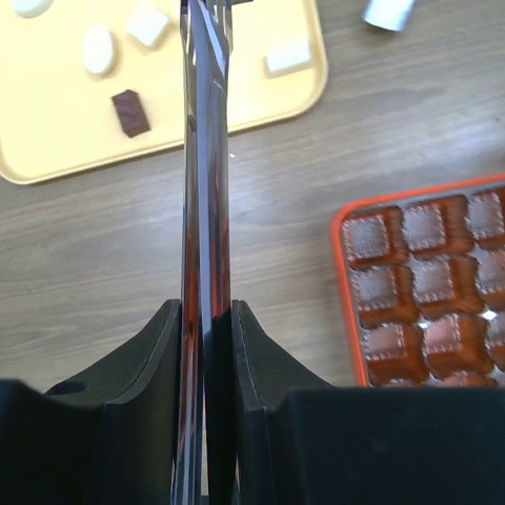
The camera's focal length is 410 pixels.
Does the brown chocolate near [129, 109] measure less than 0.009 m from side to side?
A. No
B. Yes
A
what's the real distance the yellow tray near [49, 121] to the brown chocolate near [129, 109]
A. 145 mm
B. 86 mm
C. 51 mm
B
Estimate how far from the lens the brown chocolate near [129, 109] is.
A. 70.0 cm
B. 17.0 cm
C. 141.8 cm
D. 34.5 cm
D
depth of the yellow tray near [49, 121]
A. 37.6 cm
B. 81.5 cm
A
